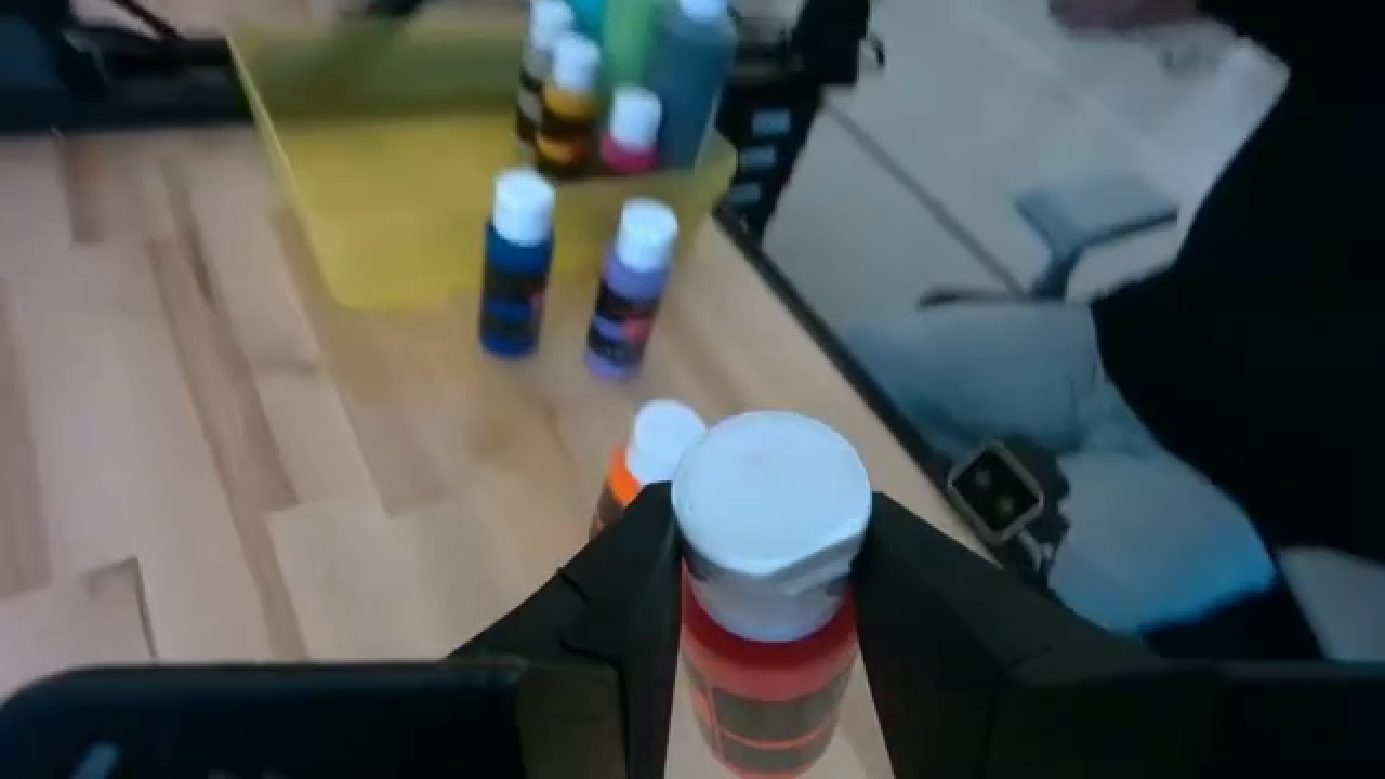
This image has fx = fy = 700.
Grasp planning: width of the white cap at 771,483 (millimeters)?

25 mm

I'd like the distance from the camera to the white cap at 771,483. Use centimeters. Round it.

10 cm

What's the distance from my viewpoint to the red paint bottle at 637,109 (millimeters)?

399 mm

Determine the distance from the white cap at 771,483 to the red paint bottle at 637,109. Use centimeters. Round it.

35 cm

